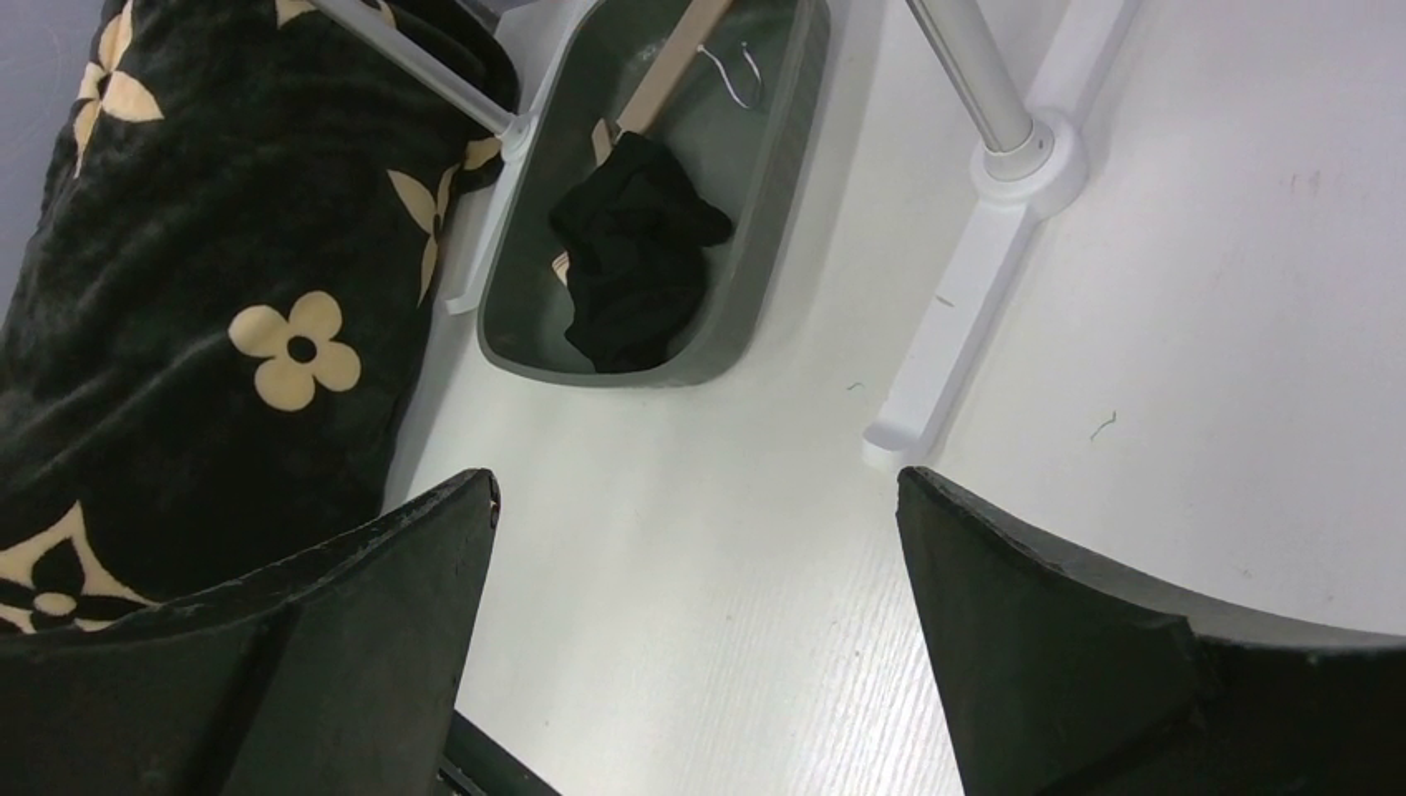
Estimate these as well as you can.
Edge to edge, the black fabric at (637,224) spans 15.0 centimetres.
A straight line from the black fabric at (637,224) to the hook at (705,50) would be 14.6 centimetres long.
